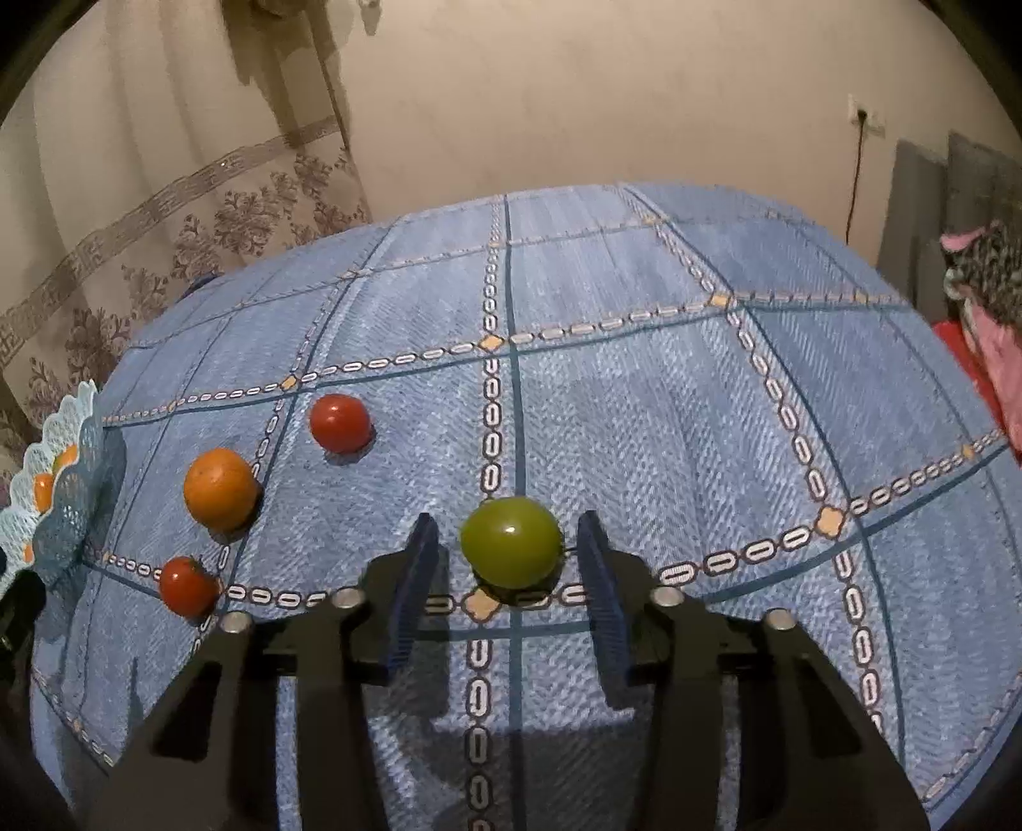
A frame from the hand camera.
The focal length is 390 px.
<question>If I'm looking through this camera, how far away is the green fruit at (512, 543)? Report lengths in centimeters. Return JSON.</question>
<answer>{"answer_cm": 10.4}</answer>
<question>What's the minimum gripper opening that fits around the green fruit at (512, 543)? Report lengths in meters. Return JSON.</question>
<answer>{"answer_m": 0.028}</answer>
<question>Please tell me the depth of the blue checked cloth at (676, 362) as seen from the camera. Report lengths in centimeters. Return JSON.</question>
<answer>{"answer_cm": 16.8}</answer>
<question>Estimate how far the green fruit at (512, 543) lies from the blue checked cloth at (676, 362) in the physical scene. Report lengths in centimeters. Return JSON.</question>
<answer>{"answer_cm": 11.6}</answer>
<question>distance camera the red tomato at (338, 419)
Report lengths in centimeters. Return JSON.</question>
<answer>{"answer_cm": 15.7}</answer>
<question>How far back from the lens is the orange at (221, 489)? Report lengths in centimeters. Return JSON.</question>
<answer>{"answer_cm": 13.7}</answer>
